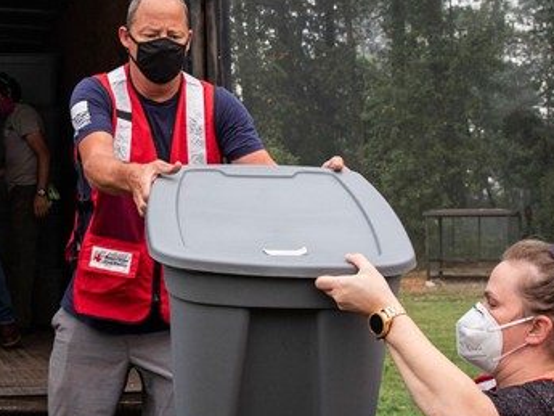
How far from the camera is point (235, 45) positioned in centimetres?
4389

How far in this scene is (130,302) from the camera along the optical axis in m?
3.78

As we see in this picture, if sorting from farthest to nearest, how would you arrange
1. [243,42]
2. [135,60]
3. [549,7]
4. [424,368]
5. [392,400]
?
[243,42], [549,7], [392,400], [135,60], [424,368]

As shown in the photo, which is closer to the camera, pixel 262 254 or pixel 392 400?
pixel 262 254

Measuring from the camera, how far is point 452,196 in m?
37.9

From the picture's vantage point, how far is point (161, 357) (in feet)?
12.6

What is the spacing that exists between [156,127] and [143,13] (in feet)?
0.96

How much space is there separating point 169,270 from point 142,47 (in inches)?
34.2

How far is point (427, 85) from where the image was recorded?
37428mm

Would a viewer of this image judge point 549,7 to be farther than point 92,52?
Yes

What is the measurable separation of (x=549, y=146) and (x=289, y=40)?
509 inches

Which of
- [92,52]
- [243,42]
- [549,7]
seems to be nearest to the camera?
[92,52]

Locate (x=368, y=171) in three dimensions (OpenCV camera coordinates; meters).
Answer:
(2.37, -0.96, 38.62)

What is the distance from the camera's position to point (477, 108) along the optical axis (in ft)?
124

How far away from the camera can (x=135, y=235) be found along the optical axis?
3794 mm

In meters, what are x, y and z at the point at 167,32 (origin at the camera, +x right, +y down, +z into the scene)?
(-0.28, -0.44, 3.75)

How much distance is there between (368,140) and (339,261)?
3696 centimetres

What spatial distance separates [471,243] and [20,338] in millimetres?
27793

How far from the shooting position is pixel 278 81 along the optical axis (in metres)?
43.4

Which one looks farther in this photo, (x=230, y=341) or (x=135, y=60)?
(x=135, y=60)

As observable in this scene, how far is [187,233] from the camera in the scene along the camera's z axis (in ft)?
9.99

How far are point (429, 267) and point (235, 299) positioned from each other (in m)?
22.3

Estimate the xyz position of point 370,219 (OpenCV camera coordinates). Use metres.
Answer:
(0.19, 0.02, 3.11)
